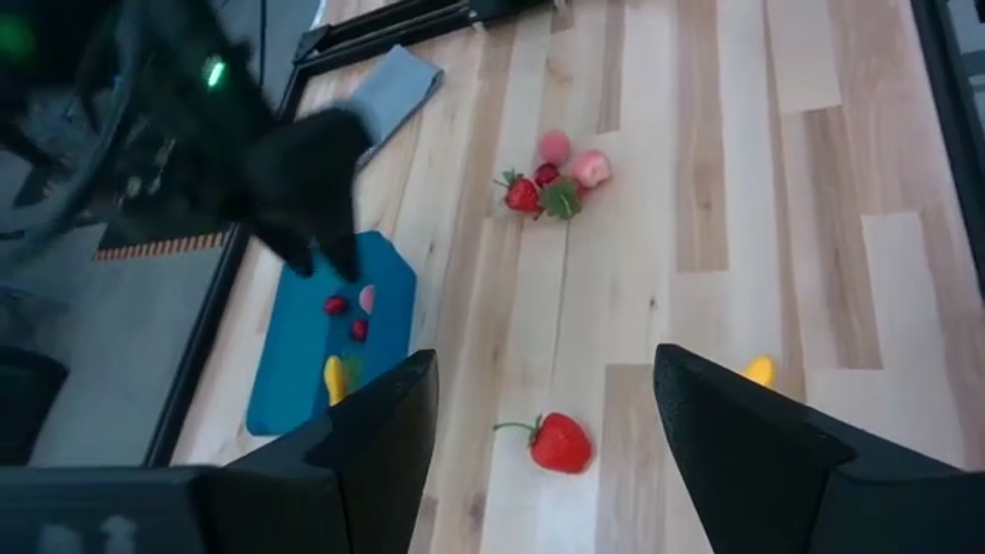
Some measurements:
> Taking error as where the robot ended minus where it should be, in image x increasing rightward: if it should be at the red strawberry-like berry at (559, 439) but ended at the red strawberry at (336, 305), is the error negative or positive? Return JSON.
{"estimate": "negative"}
> If you cropped rows off the bottom of the photo one at a time, which of the red strawberry-like berry or the red strawberry at (336, 305) would disappear first? Return JSON.
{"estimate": "the red strawberry-like berry"}
> Which would a vertical shutter slit moving right-to-left across the frame expose last, the red strawberry-like berry or the red strawberry at (336, 305)? Return JSON.
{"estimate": "the red strawberry"}
> If a point cloud filter discards everything nearer than a cutoff distance, which of the red strawberry-like berry or the red strawberry at (336, 305) could survive while the other is cut? Return JSON.
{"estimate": "the red strawberry"}
> If you ran a tape measure from the lens to each object, which of the red strawberry at (336, 305) or the red strawberry-like berry would give the smaller reading? Return JSON.
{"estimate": "the red strawberry-like berry"}
